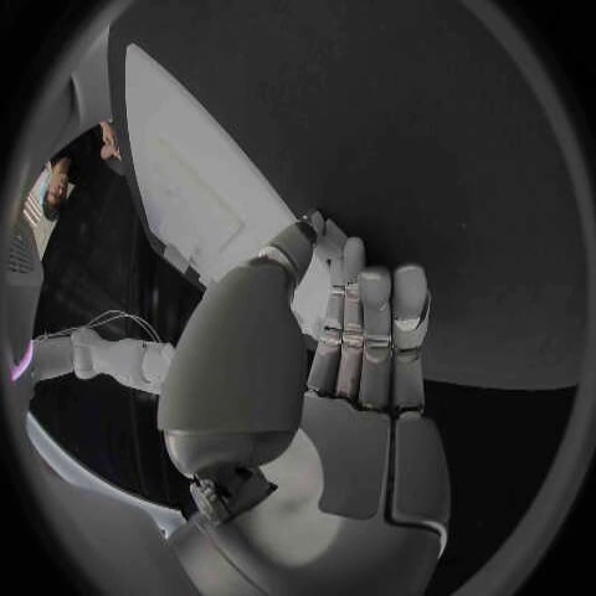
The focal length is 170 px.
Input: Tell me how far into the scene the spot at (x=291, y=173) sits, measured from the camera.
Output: Looking through the camera, the spot at (x=291, y=173) is about 9.9 centimetres away.
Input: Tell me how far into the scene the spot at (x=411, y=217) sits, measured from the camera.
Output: Looking through the camera, the spot at (x=411, y=217) is about 8.4 centimetres away.
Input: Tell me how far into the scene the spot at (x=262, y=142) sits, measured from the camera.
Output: Looking through the camera, the spot at (x=262, y=142) is about 8.7 centimetres away.
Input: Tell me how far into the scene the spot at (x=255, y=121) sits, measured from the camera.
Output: Looking through the camera, the spot at (x=255, y=121) is about 7.7 centimetres away.
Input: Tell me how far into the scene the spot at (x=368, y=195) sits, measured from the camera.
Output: Looking through the camera, the spot at (x=368, y=195) is about 8.9 centimetres away.
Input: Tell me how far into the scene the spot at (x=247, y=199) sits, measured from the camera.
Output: Looking through the camera, the spot at (x=247, y=199) is about 12.8 centimetres away.
